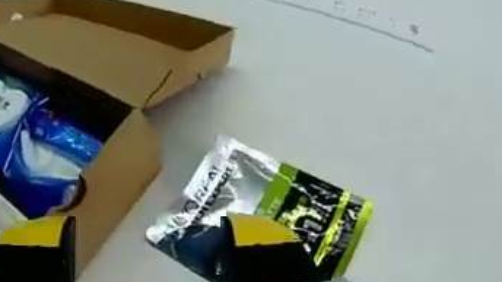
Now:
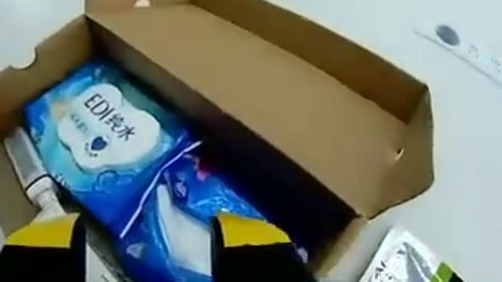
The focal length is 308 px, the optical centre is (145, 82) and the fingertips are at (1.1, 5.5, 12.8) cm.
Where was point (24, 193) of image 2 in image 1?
out of view
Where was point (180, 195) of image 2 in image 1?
[38, 134]
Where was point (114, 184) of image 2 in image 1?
out of view
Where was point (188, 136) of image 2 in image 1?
[42, 96]
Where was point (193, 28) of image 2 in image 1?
[51, 27]
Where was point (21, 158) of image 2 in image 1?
out of view
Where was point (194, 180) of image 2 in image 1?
[50, 125]
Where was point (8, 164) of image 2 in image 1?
out of view
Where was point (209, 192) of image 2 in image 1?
[60, 131]
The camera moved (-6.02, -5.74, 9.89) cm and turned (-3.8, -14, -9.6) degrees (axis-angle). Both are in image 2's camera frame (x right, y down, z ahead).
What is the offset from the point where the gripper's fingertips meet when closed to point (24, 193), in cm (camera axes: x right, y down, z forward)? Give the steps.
Match in image 1: out of view, so can't triangulate
Depth ≈ 24.7 cm
Right of the camera ≈ -10.9 cm
Down from the camera ≈ 9.9 cm
Offset = (right, down, depth) - fingertips = (-10.9, 9.9, 24.7) - (1.1, 5.5, 12.8) = (-12.0, 4.4, 11.9) cm
Would the fingertips close on that exact spot? no
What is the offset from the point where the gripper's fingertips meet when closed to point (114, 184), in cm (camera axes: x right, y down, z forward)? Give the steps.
Match in image 1: out of view, so can't triangulate
Depth ≈ 21.7 cm
Right of the camera ≈ -2.3 cm
Down from the camera ≈ 7.5 cm
Offset = (right, down, depth) - fingertips = (-2.3, 7.5, 21.7) - (1.1, 5.5, 12.8) = (-3.4, 2.0, 8.9) cm
Would the fingertips close on that exact spot? no
